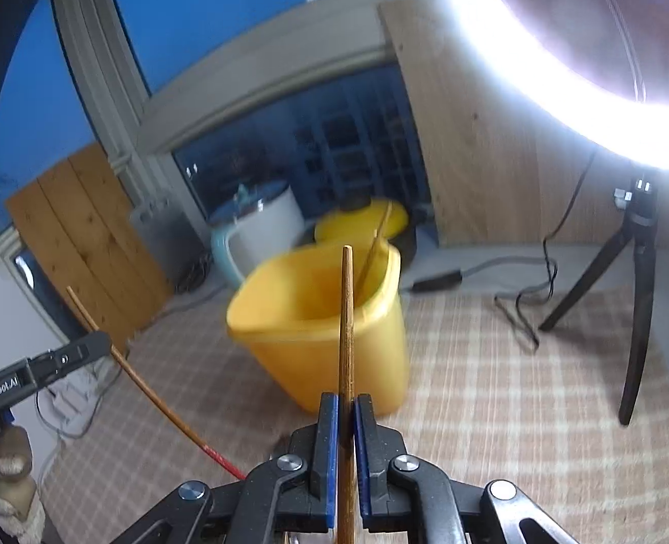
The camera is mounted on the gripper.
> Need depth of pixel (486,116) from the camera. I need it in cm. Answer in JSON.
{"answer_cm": 37.0}
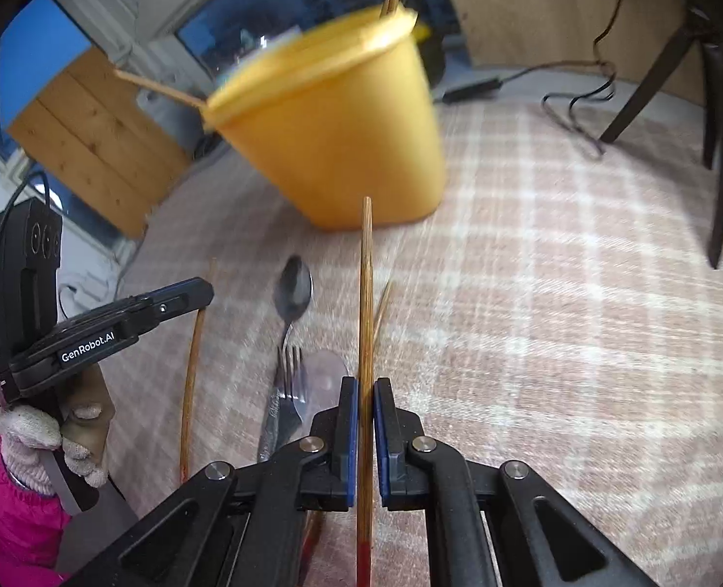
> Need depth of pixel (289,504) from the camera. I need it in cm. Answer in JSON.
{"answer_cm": 5.4}
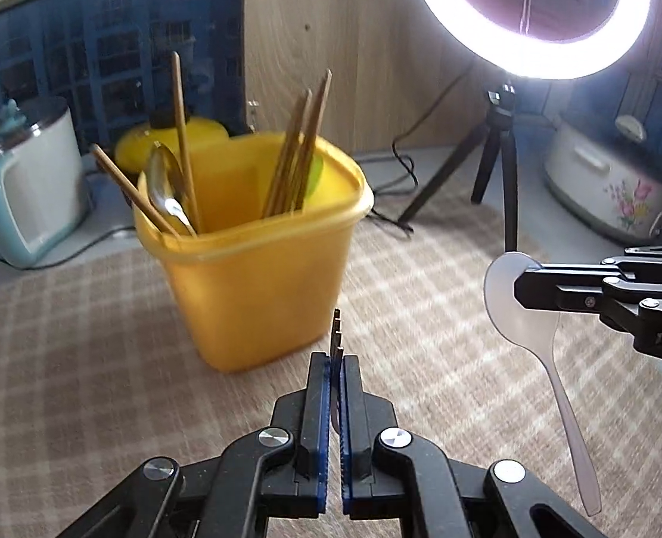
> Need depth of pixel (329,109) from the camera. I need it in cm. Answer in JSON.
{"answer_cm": 51.8}
